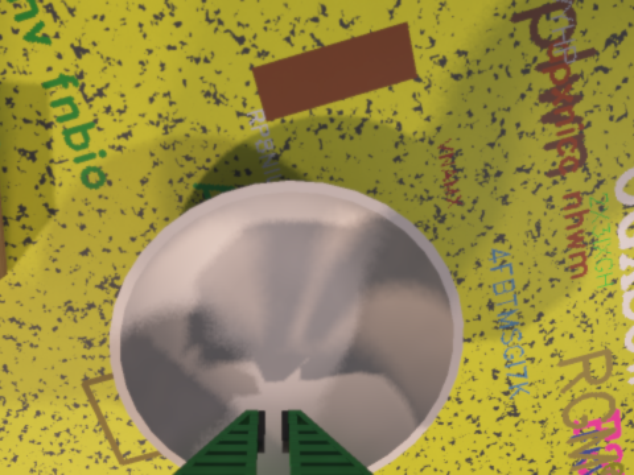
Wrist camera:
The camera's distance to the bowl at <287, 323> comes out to 16.7 cm.
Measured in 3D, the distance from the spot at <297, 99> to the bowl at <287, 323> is 7.6 cm.
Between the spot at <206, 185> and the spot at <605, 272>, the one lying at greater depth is the spot at <605, 272>.
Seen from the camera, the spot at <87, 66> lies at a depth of 13.7 cm.
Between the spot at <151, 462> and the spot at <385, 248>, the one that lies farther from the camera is the spot at <151, 462>.
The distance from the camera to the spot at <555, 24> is 15.3 cm.
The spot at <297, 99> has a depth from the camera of 14.9 cm.
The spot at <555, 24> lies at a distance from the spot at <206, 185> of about 11.9 cm.
